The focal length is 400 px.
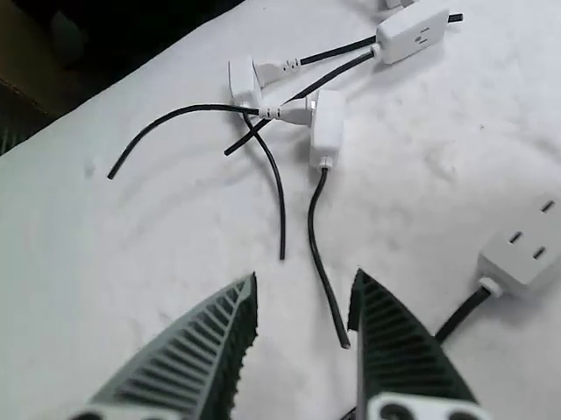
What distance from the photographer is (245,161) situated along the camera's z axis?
266 millimetres

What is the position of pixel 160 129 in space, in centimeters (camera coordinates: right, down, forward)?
(-8.5, -5.8, 30.8)

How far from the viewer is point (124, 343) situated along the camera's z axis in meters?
0.241

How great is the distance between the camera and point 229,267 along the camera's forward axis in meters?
0.237

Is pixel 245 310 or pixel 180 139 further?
pixel 180 139

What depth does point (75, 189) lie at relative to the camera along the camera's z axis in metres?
0.315

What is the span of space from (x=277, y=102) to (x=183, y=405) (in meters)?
0.228

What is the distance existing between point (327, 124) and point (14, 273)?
0.255 m

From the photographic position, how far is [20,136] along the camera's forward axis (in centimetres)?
69.2

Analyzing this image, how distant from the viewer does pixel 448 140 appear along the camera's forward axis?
224mm

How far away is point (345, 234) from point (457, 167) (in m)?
0.069

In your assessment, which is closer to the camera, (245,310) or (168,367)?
(168,367)

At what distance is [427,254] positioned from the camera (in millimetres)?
201

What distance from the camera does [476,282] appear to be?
18.9 cm

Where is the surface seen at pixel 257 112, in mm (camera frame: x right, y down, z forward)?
(-9, -60, 259)

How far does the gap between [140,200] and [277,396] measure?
0.163 meters

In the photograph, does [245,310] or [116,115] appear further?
[116,115]
